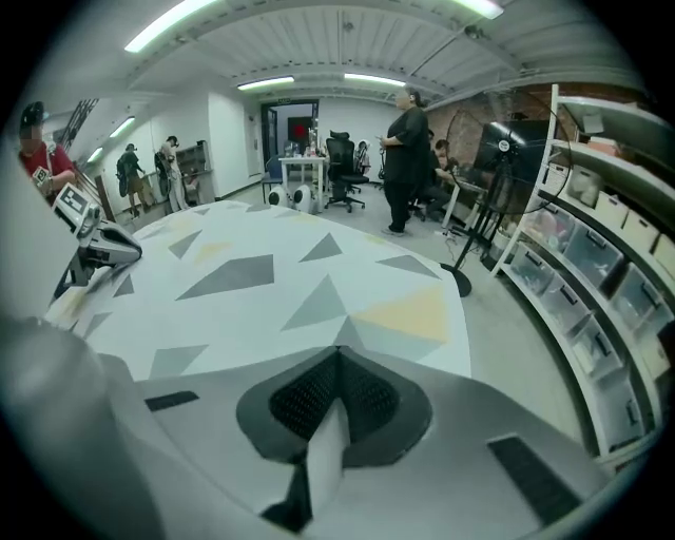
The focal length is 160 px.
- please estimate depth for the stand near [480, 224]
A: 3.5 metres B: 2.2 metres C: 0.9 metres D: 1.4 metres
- C
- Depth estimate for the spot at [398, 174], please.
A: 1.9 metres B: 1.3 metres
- B
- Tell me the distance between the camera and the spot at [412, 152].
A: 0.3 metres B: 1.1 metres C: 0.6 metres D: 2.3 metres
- B
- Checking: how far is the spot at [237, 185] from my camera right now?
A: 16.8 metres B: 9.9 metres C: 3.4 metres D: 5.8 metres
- C
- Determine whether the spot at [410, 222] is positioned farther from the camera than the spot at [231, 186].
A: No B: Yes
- A
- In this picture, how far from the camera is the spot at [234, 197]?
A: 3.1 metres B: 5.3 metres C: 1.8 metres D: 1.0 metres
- A
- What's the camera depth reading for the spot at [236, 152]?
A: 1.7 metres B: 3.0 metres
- B
